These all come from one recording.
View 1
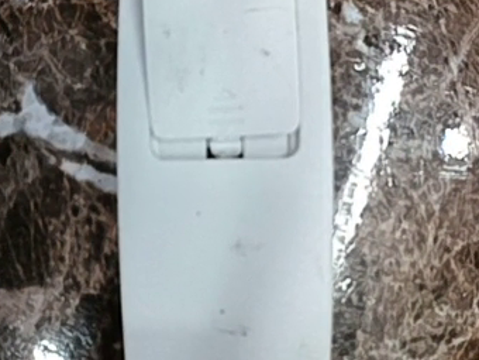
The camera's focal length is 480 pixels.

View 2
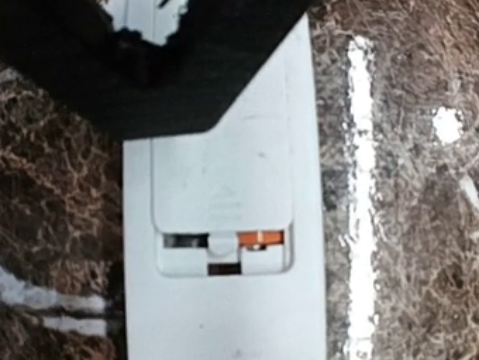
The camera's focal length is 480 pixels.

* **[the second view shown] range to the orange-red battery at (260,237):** 83 millimetres
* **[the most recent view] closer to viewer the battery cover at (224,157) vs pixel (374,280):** the battery cover at (224,157)
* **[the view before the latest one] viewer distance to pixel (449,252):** 103 millimetres
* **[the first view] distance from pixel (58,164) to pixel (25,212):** 12 millimetres
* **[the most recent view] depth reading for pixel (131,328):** 80 millimetres
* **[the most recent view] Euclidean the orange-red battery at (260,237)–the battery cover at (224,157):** 15 millimetres
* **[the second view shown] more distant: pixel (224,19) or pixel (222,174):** pixel (222,174)
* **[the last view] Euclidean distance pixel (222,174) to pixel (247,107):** 13 millimetres
